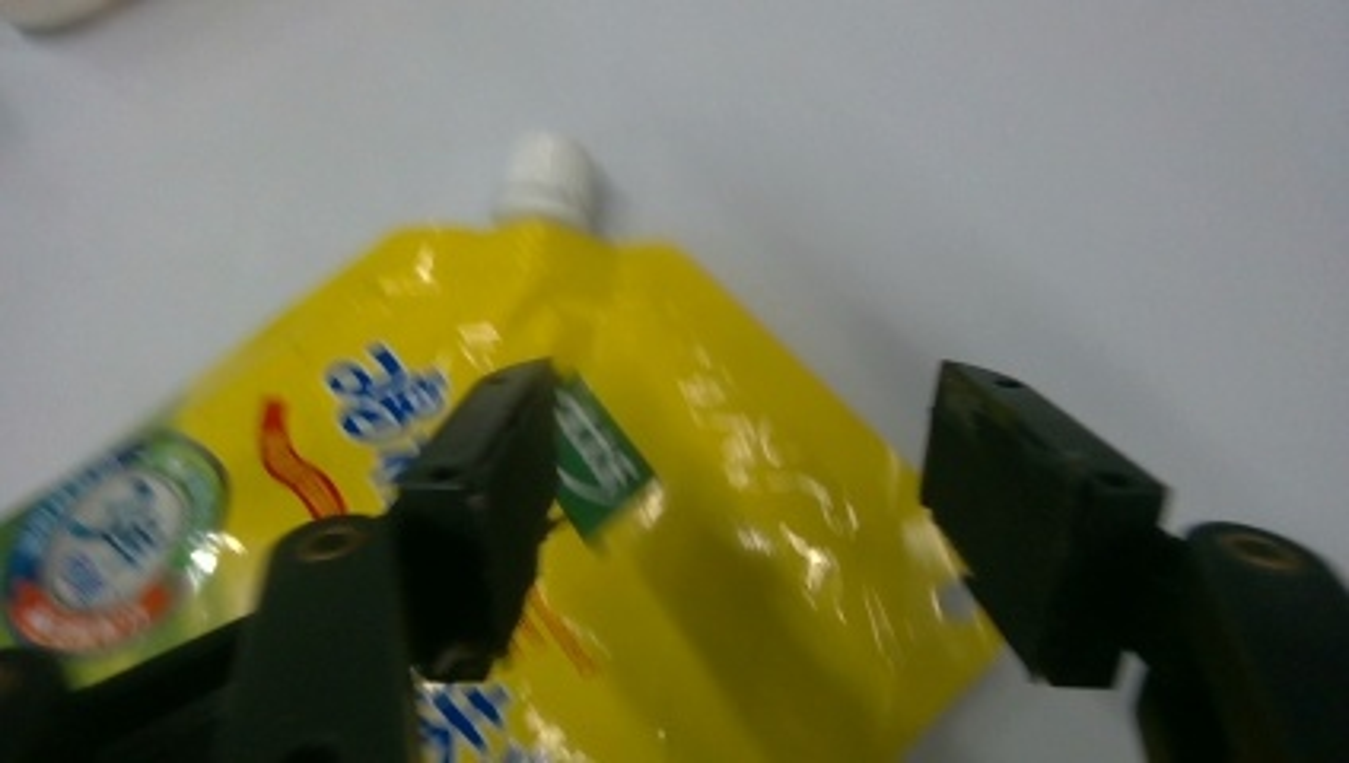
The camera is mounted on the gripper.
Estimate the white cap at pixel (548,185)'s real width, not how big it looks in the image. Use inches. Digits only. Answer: 0.8
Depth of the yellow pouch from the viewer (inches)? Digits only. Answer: 5.0
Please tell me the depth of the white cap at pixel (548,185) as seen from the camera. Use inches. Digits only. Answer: 5.9
